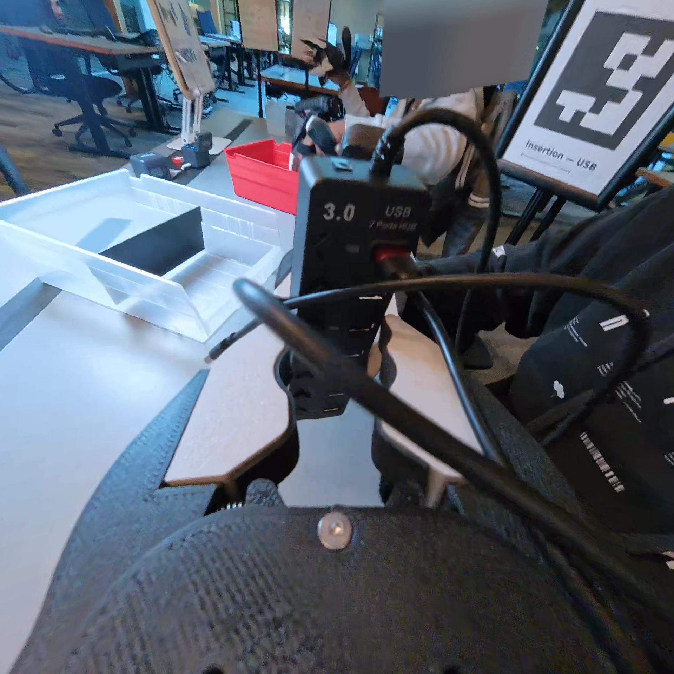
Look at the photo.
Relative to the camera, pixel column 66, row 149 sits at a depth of 2.573 m.
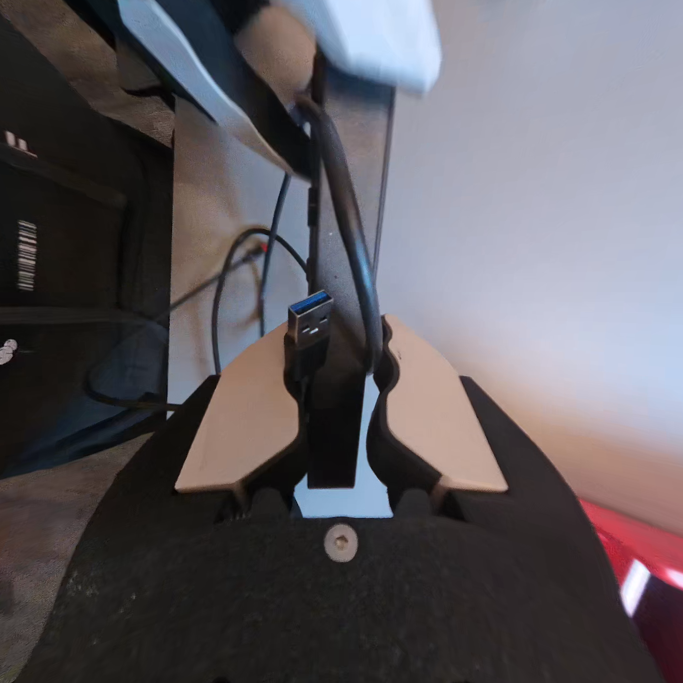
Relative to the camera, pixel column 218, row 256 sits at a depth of 0.262 m.
